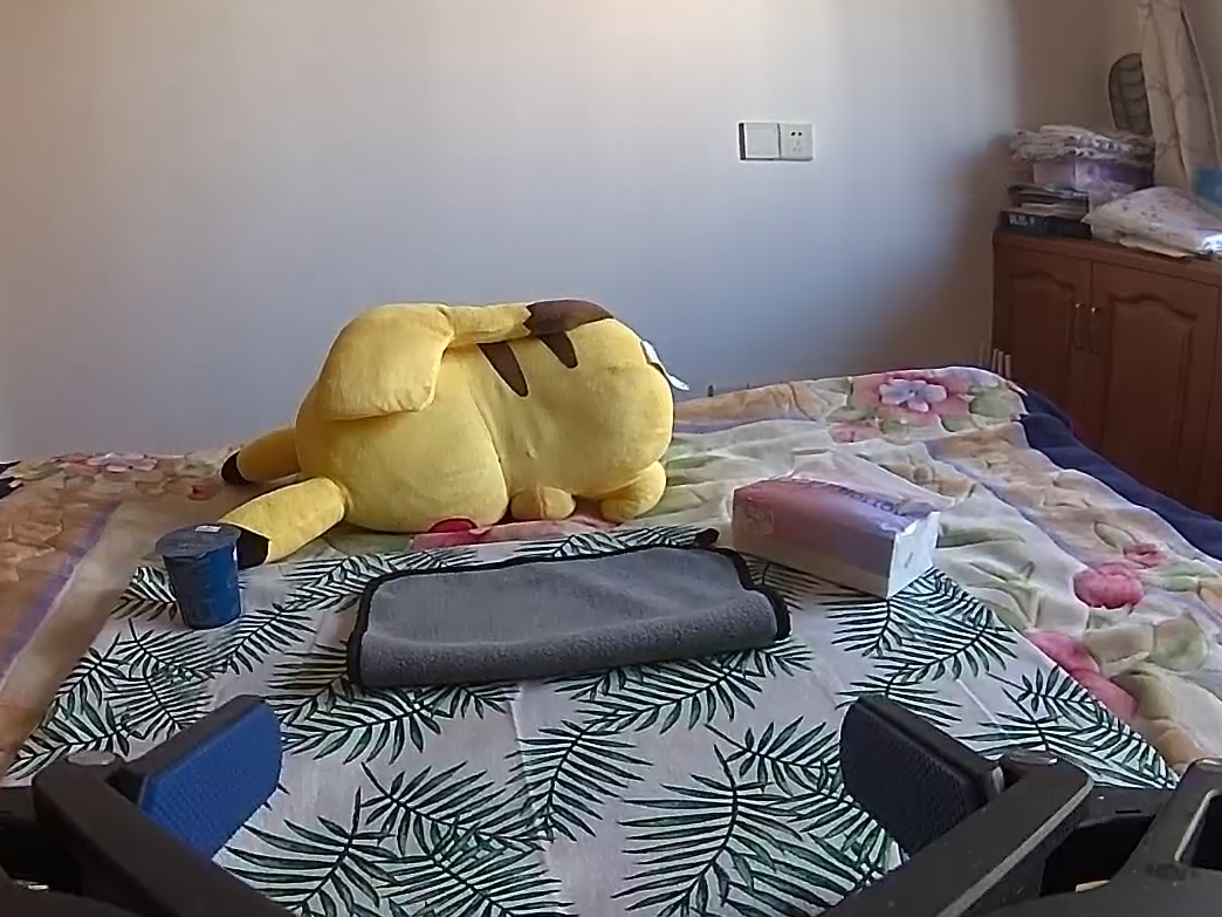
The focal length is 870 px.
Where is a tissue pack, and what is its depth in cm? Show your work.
Location: (835, 534)
Edges: (821, 581), (843, 485)
Apparent size = √((843 − 821)² + (581 − 485)²) = 98 px
Actual size ≈ 7.9 cm
Distance = focal length × actual size / apparent size = 870 × 7.9 / 98 = 70.1 cm
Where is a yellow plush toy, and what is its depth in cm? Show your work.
Location: (478, 429)
Edges: (438, 302), (460, 523)
Apparent size = √((460 − 438)² + (523 − 302)²) = 222 px
Actual size ≈ 22.7 cm
Distance = focal length × actual size / apparent size = 870 × 22.7 / 222 = 89.0 cm
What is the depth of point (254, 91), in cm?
161.4
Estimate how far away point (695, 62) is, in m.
1.718
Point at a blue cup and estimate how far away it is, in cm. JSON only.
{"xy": [203, 577], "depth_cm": 62.2}
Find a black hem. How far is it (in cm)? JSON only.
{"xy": [356, 640], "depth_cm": 56.1}
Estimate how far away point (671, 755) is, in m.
0.473
